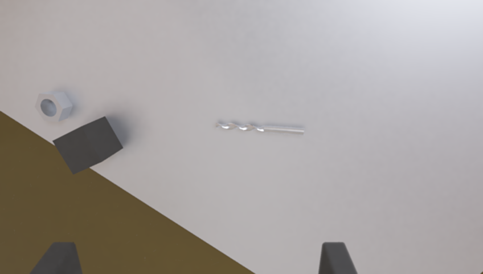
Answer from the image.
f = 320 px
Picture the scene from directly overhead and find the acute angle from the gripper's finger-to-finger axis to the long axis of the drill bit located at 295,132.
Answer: 1°
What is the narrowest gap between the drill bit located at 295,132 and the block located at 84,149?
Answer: 122 mm
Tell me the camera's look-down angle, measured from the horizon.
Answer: 68°
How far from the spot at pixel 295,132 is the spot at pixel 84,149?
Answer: 226 mm
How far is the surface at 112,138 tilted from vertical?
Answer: 0°
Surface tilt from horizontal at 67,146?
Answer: 0°
